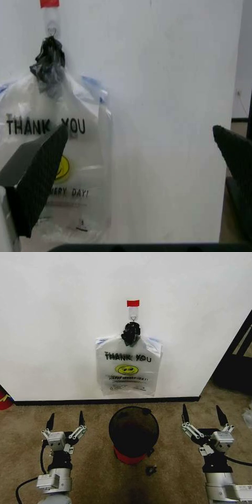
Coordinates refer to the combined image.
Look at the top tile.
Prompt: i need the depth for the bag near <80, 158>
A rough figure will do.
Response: 0.49 metres, roughly.

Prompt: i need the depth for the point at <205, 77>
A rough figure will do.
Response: 0.50 metres, roughly.

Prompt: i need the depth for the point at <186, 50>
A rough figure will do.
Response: 0.49 metres, roughly.

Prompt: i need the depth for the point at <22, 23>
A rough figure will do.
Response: 0.46 metres, roughly.

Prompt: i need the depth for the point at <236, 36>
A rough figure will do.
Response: 0.49 metres, roughly.

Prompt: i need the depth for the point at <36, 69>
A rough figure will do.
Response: 0.44 metres, roughly.

